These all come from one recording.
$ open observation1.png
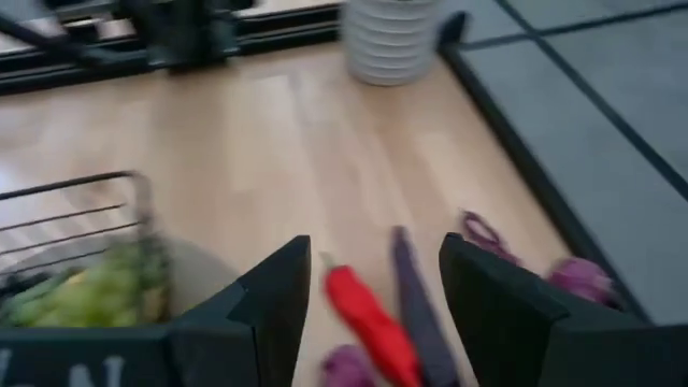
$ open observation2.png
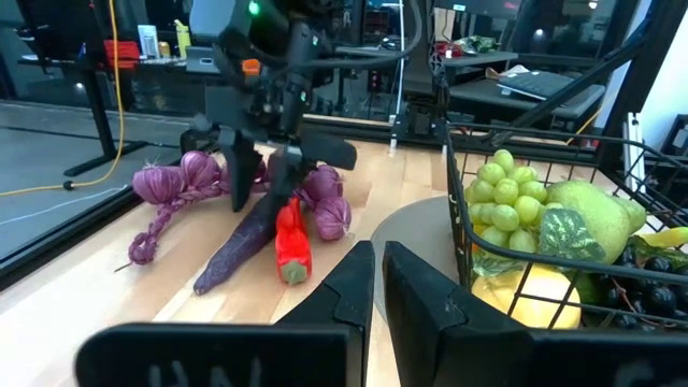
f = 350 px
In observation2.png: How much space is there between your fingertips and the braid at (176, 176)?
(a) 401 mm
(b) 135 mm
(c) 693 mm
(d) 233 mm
(a) 401 mm
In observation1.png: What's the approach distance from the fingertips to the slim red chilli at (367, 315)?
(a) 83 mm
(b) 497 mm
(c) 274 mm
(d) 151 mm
(d) 151 mm
